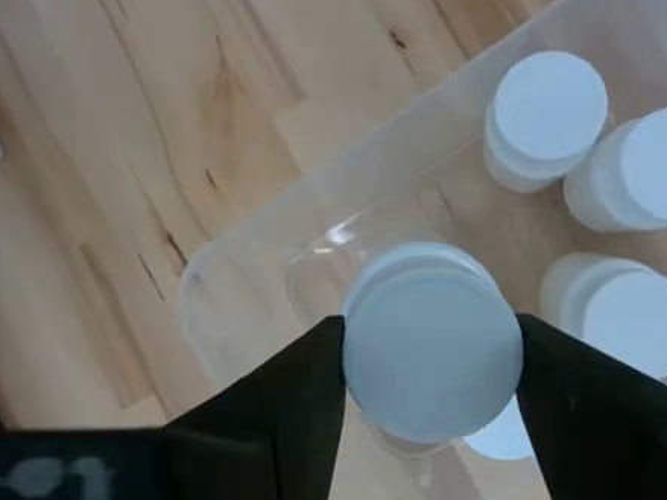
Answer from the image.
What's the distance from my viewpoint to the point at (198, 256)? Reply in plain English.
Looking through the camera, the point at (198, 256) is about 26.8 cm away.
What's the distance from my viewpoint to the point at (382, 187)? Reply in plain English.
Looking through the camera, the point at (382, 187) is about 24.0 cm away.
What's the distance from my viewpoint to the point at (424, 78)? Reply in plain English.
Looking through the camera, the point at (424, 78) is about 23.3 cm away.
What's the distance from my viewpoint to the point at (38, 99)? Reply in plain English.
Looking through the camera, the point at (38, 99) is about 29.0 cm away.
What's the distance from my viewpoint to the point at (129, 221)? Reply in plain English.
Looking through the camera, the point at (129, 221) is about 27.8 cm away.
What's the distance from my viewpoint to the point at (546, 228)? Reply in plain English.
Looking through the camera, the point at (546, 228) is about 22.0 cm away.
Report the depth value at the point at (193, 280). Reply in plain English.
The range from the camera to the point at (193, 280) is 26.9 cm.
